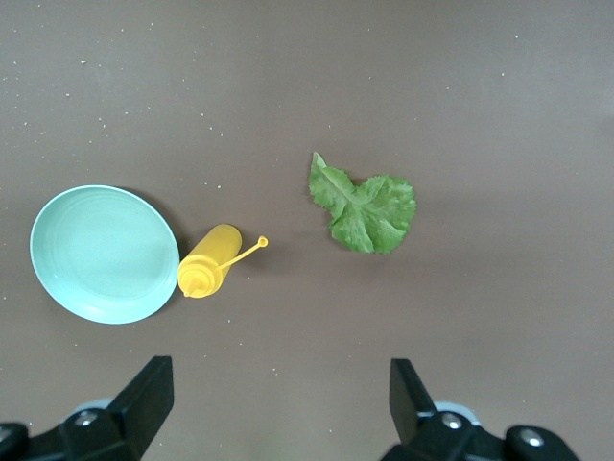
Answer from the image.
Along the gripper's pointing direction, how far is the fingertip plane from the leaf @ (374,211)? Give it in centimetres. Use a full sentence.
The leaf @ (374,211) lies ahead of the gripper tips, along the gripper axis, by 35.3 centimetres.
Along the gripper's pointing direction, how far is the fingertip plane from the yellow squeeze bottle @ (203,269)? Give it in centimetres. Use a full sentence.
The yellow squeeze bottle @ (203,269) lies ahead of the gripper tips, along the gripper axis, by 21.5 centimetres.
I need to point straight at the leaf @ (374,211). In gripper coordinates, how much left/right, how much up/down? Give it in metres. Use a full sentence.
Move the gripper 0.103 metres to the right and 0.047 metres up.
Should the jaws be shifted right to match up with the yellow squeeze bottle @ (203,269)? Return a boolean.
false
